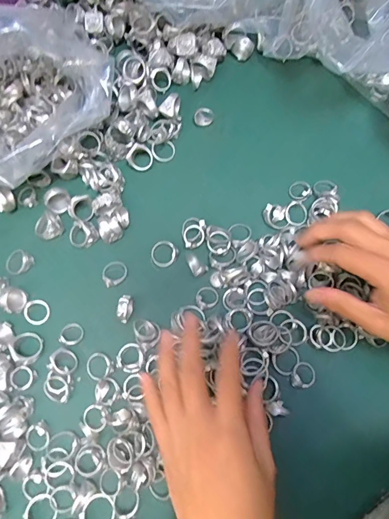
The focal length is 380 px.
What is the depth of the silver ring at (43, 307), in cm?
35.6
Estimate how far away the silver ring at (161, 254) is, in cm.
37.1
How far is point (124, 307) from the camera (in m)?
0.345
